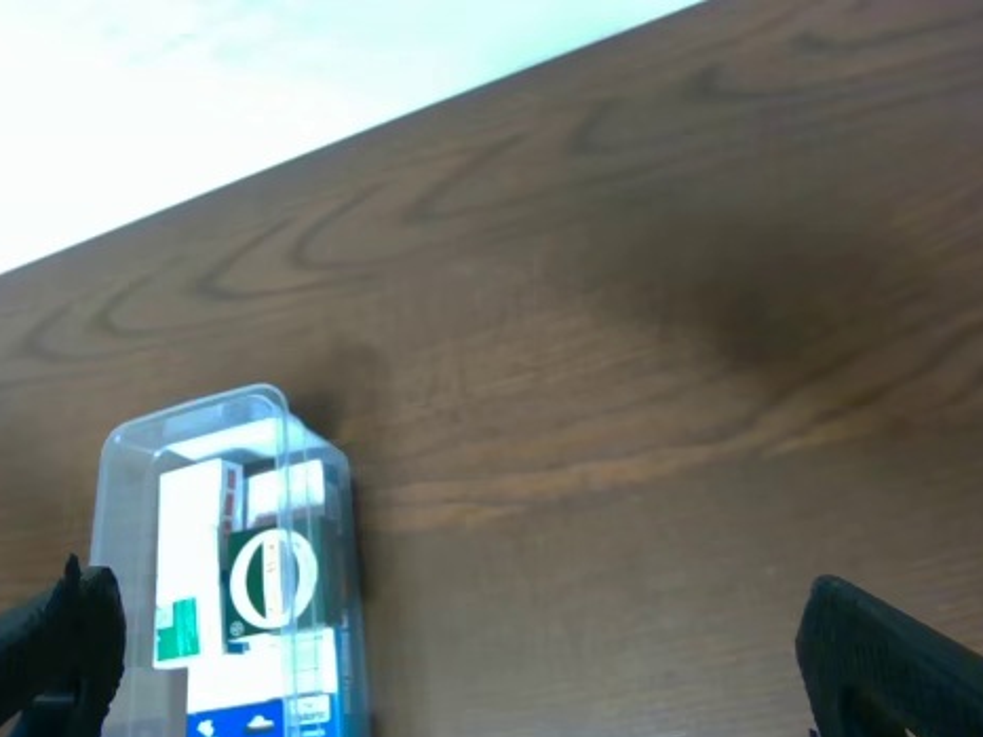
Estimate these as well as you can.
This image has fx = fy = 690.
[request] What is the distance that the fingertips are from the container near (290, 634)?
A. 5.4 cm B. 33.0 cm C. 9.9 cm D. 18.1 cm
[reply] B
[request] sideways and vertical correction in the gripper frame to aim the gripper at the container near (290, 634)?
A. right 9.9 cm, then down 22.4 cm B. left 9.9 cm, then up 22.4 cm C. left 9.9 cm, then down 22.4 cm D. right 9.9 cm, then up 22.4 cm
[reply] C
